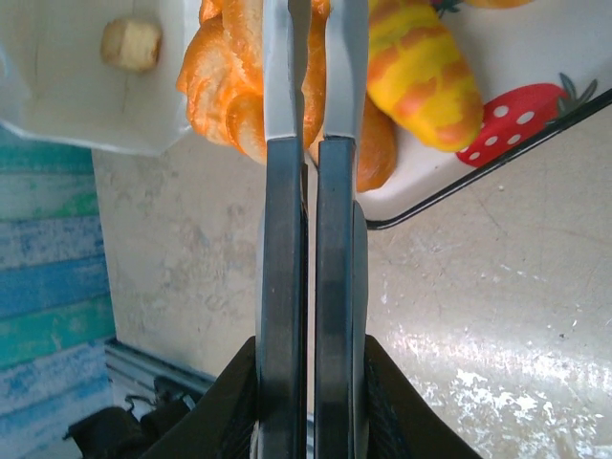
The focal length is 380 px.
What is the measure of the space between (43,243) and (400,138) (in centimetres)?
67.2

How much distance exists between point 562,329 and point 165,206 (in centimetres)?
46.7

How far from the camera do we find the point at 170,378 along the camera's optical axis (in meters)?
0.568

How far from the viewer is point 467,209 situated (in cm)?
25.6

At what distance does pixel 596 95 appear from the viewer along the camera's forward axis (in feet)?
0.662

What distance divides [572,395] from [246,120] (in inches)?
9.84

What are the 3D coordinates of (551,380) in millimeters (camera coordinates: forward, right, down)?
(234, 155, 96)

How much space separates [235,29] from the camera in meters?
0.131

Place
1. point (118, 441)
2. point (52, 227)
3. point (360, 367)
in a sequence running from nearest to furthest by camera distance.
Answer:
point (360, 367) < point (118, 441) < point (52, 227)

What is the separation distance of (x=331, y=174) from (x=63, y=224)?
0.760 metres

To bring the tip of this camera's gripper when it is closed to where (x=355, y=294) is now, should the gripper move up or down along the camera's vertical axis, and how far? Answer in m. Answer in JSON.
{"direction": "up", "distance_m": 0.019}

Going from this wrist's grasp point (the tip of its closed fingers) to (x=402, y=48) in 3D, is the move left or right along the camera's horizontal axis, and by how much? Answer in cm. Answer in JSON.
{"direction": "right", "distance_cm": 5.5}

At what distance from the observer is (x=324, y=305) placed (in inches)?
3.02

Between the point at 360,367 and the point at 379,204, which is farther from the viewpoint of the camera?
the point at 379,204

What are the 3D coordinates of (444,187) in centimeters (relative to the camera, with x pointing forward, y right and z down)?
(24.9, 9.2, -2.6)

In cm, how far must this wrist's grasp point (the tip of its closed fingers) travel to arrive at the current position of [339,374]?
2.4

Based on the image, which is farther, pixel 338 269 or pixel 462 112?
pixel 462 112

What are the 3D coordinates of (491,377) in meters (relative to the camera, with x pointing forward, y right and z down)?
(0.258, 0.128, 0.104)

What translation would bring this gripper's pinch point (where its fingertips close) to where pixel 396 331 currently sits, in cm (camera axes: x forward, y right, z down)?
(20.8, 7.2, 5.2)

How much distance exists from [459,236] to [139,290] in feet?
1.706

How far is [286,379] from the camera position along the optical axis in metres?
0.074

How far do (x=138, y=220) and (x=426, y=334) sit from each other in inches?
18.41

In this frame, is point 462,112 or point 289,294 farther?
point 462,112

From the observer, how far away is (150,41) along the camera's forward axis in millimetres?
439

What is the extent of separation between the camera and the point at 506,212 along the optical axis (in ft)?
0.787

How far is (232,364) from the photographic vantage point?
7.7cm

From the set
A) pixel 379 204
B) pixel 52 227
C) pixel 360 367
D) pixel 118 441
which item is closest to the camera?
pixel 360 367
